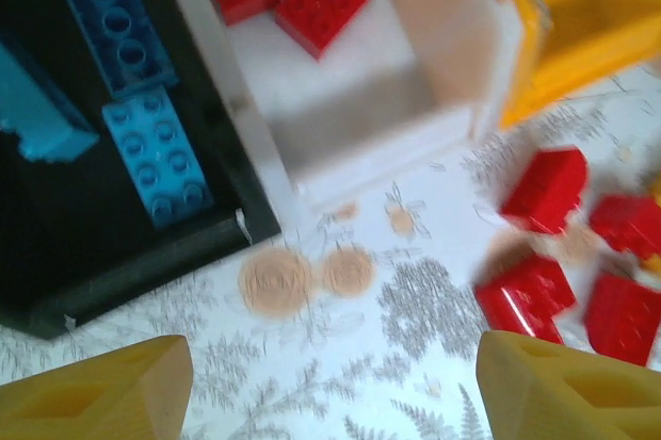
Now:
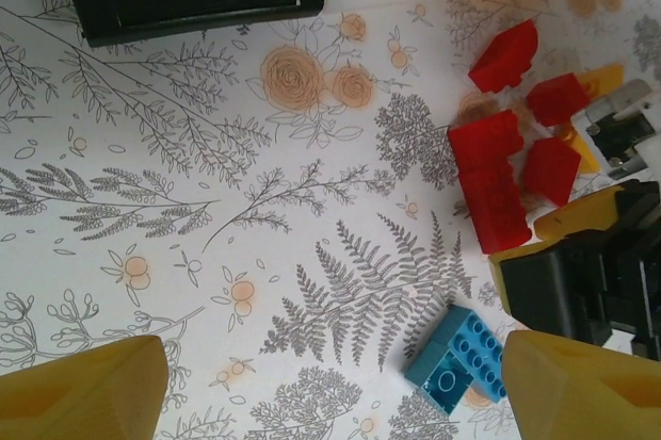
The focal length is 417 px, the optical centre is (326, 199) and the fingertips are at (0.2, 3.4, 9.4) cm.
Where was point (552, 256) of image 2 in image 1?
out of view
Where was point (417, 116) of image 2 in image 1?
[430, 281]
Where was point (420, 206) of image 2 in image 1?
[443, 381]
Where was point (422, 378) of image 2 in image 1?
out of view
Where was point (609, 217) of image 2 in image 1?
out of view
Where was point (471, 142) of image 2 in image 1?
[505, 297]
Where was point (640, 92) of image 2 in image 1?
out of view
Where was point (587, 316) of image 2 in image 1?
out of view
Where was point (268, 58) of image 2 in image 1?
[244, 267]
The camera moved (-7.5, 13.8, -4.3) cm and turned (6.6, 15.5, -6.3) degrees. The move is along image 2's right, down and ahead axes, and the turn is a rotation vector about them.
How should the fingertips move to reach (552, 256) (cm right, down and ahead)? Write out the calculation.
Match in image 1: out of view, so can't triangulate
Depth by eye ≈ 21.2 cm
Right of the camera = (x - centre x) · depth / focal length = (552 - 326) · 21.2 / 417 = 11.5 cm
Down from the camera = (y - centre y) · depth / focal length = (256 - 199) · 21.2 / 417 = 2.9 cm
Offset = (right, down, depth) - fingertips = (11.5, 2.9, 21.2) - (0.2, 3.4, 9.4) = (11.3, -0.5, 11.8) cm
Is that point where the fingertips would close? no
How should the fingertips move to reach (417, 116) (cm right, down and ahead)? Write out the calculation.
Match in image 1: (430, 281)
Lens distortion: small
With the camera's turn undone = (430, 281) rotated by (-6.6, -15.5, 6.3) degrees = (304, 334)
Parallax in y = 334 - 116 = 218 px
Pixels from centre = 334 - 199 = 135 px
Depth = (focal length · move down - pixels from centre · move ahead) / parallax = (417 · 13.8 - 135 · (-4.3)) / 218 = (5754.6 - (-580.5)) / 218 = 6335.1 / 218 = 29.1 cm
Right of the camera = (x - centre x) · depth / focal length = (417 - 326) · 29.1 / 417 = 6.4 cm
Down from the camera = (y - centre y) · depth / focal length = (116 - 199) · 29.1 / 417 = -5.8 cm
Offset = (right, down, depth) - fingertips = (6.4, -5.8, 29.1) - (0.2, 3.4, 9.4) = (6.2, -9.2, 19.7) cm
Is that point where the fingertips would close? no
